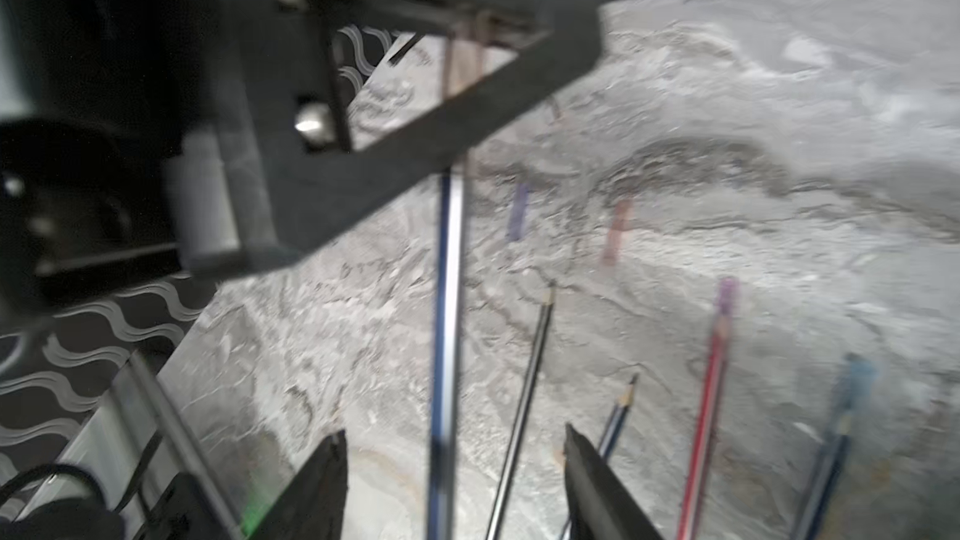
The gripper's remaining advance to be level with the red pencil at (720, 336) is 5 in.
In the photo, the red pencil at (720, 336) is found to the right of the gripper.
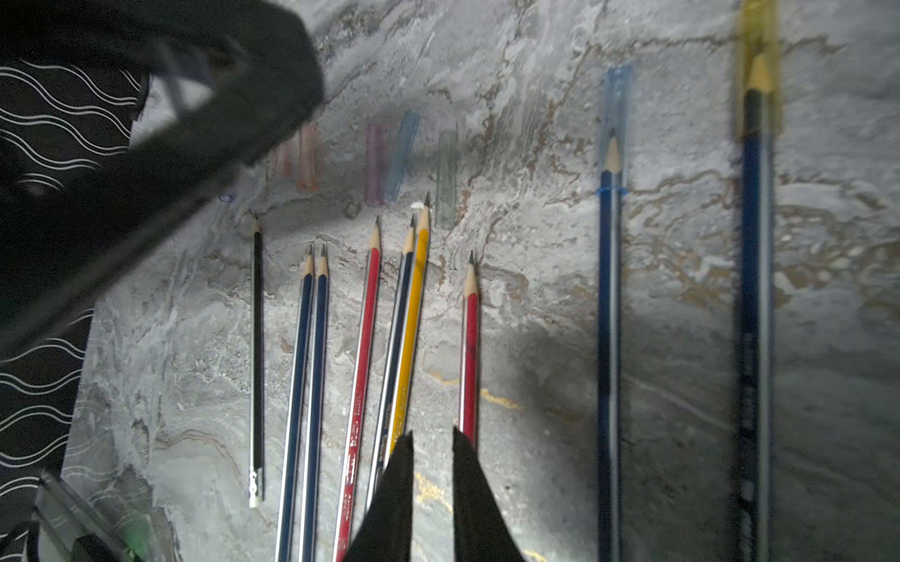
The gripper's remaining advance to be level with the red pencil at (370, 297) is 3 in.
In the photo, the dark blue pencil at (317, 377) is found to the left of the gripper.
